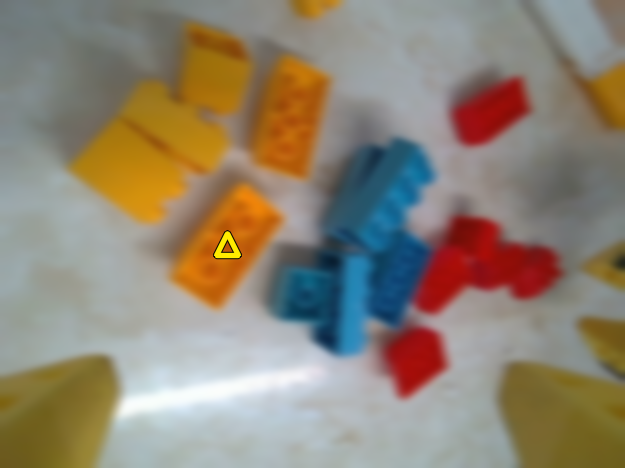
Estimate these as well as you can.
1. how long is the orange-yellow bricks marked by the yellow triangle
Around 2.5 inches long.
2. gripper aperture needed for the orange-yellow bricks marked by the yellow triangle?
1.3 inches or so.
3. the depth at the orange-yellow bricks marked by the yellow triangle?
That's 8.3 inches.
